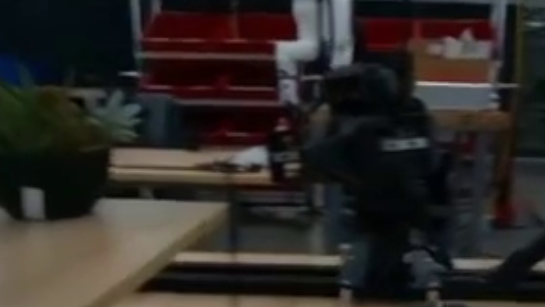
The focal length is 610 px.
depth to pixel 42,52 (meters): 5.38
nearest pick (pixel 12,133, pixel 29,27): pixel 12,133
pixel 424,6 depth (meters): 4.99
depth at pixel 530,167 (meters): 4.77
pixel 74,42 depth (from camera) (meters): 5.35
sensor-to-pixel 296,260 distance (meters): 0.90
